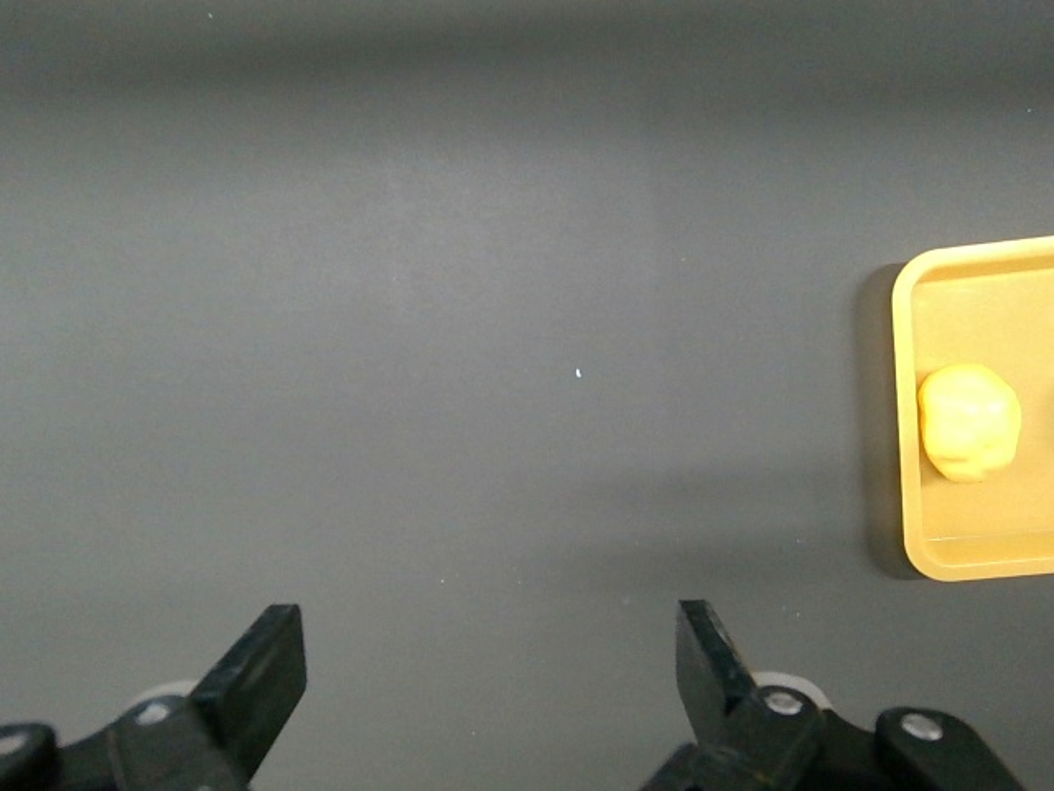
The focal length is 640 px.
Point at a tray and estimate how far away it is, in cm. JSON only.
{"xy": [903, 412], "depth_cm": 49.8}
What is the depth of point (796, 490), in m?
0.532
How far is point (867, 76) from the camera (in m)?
0.498
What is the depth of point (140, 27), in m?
0.521
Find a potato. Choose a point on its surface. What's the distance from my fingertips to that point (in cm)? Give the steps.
Where the fingertips would meet: at (492, 644), depth ≈ 16.4 cm
Potato: at (967, 421), depth ≈ 47.9 cm
Ahead = object depth - fingertip depth = 47.9 - 16.4 = 31.5 cm
Right of the fingertips ≈ 34.0 cm
Down from the fingertips ≈ -4.8 cm
Distance = √(ahead² + right² + down²) = √(31.5² + 34.0² + (-4.8)²) = 46.6 cm
